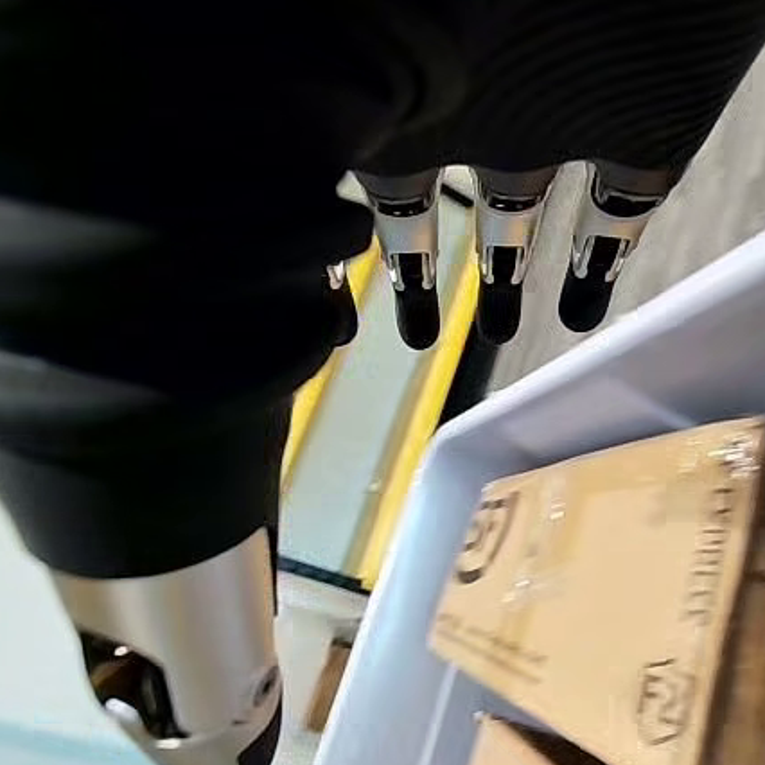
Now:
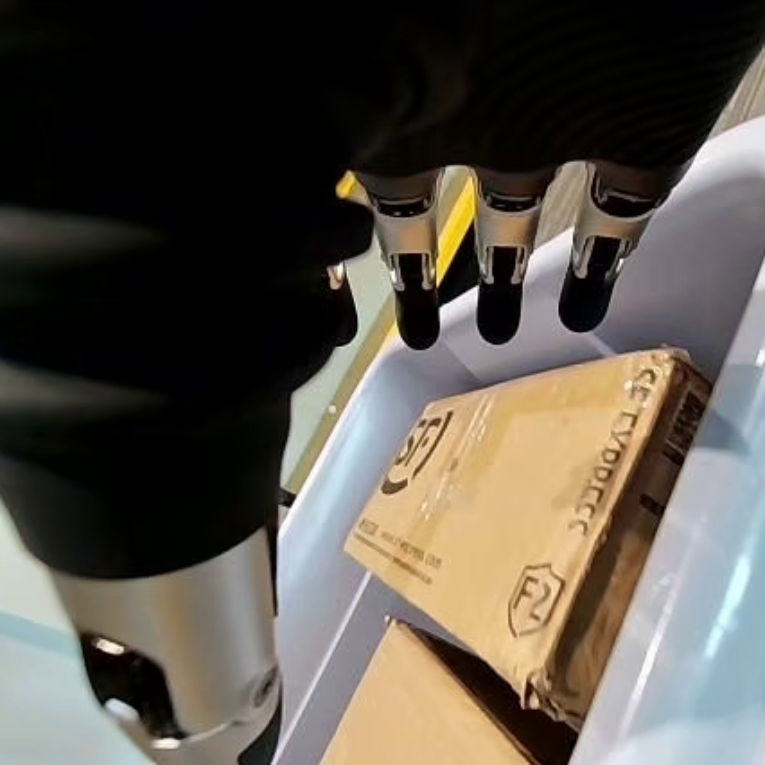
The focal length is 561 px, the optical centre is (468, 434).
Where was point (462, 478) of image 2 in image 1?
[545, 565]
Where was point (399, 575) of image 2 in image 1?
[498, 674]
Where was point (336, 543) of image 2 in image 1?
[418, 637]
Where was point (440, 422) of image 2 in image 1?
[506, 504]
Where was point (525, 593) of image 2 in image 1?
[649, 694]
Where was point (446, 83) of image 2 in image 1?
on the gripper
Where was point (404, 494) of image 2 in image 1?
[483, 584]
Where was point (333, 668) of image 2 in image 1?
out of view
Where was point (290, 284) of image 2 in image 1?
on the gripper
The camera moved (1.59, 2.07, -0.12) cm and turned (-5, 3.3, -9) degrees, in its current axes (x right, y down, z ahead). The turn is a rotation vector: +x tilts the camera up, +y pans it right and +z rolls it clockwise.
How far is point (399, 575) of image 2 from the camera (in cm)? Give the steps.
Same point in image 1: (498, 674)
Lens distortion: small
With the camera's turn undone = (498, 674) rotated by (5, -3.3, 9) degrees = (432, 617)
Shift in y = 617 - 575 = 42 px
Pixels from centre = 617 - 434 = 183 px
Depth = (focal length * move down - pixels from centre * move ahead) / shift = (561 * 2.07 - 183 * (-0.12)) / 42 = (1161.27 - (-21.96)) / 42 = 1183.23 / 42 = 28.2 cm
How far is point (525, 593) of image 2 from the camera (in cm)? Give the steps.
Same point in image 1: (649, 694)
Lens distortion: small
With the camera's turn undone = (649, 694) rotated by (5, -3.3, 9) degrees = (571, 655)
Shift in y = 655 - 593 = 62 px
Pixels from centre = 655 - 434 = 221 px
Depth = (focal length * move down - pixels from centre * move ahead) / shift = (561 * 2.07 - 221 * (-0.12)) / 62 = (1161.27 - (-26.52)) / 62 = 1187.79 / 62 = 19.2 cm
